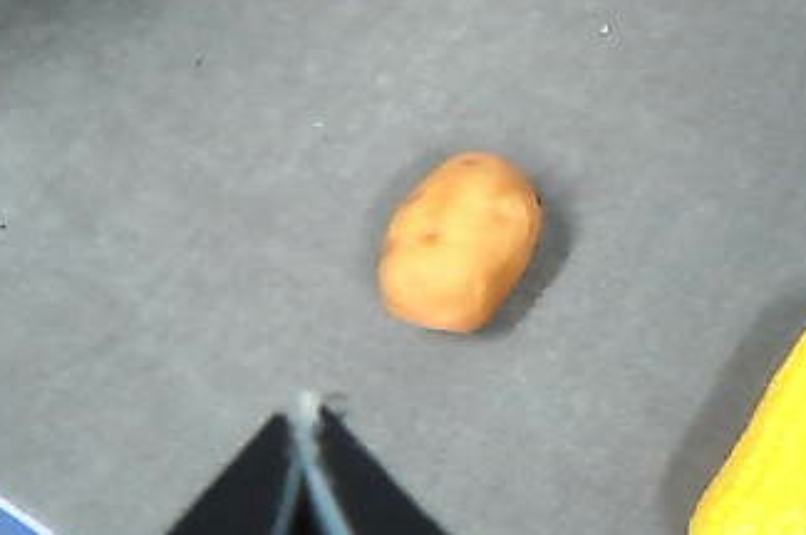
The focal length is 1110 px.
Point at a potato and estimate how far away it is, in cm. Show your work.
Pixel: (467, 229)
Edge pixels: (407, 320), (512, 164)
Size in pixels = √((512 − 407)² + (320 − 164)²) = 188 px
True size ≈ 8.6 cm
Depth = focal length × true size / size in pixels = 1110 × 8.6 / 188 = 50.8 cm
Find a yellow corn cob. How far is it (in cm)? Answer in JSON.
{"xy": [765, 513], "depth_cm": 41.0}
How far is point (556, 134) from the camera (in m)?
0.56
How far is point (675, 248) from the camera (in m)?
0.52
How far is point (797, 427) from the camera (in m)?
0.42
